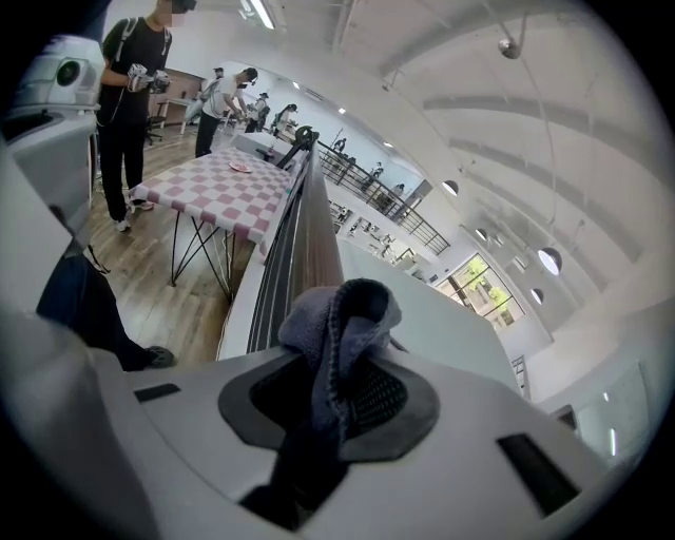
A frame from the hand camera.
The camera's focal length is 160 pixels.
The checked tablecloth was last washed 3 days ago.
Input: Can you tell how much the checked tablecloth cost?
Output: No, I can't tell its price from the photo.
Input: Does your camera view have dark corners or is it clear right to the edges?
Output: It has dark corners
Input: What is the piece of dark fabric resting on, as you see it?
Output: A pale surface with a black-rimmed opening
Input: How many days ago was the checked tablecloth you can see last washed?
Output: 3 days ago
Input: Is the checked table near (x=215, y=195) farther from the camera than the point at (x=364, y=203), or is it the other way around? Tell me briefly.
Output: The point at (x=364, y=203), by depth.
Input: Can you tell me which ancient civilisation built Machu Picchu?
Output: The Inca
